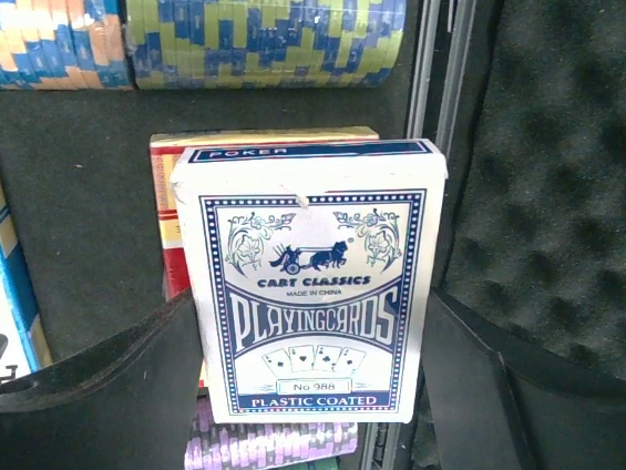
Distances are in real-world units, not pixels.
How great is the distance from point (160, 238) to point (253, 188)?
0.190ft

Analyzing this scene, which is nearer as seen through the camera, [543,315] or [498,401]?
[498,401]

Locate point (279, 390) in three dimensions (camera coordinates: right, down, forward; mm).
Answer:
(-9, 44, 137)

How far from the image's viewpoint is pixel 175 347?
0.105m

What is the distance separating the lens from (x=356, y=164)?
0.102 m

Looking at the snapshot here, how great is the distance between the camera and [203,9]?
0.349 ft

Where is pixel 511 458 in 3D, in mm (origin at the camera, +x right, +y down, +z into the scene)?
(29, 33, 70)

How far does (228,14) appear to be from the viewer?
0.108 meters

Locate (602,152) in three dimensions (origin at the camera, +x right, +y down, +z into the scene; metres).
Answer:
(0.089, -0.025, 0.145)

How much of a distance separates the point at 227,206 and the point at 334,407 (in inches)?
2.78

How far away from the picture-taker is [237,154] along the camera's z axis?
0.354 ft

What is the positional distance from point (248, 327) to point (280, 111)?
62 millimetres

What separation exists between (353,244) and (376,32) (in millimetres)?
53

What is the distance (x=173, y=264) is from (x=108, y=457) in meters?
0.078

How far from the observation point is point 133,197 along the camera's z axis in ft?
0.464

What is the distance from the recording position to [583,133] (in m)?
0.145

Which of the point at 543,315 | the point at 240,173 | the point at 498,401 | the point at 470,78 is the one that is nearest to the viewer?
the point at 498,401

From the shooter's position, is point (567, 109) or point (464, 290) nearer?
point (567, 109)

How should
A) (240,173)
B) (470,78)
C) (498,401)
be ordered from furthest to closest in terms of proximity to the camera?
(470,78) → (240,173) → (498,401)

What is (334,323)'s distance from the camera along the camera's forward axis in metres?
0.124

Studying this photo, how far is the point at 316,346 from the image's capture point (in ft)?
0.421

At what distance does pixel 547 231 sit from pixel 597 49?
0.059 m

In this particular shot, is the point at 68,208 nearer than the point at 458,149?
Yes
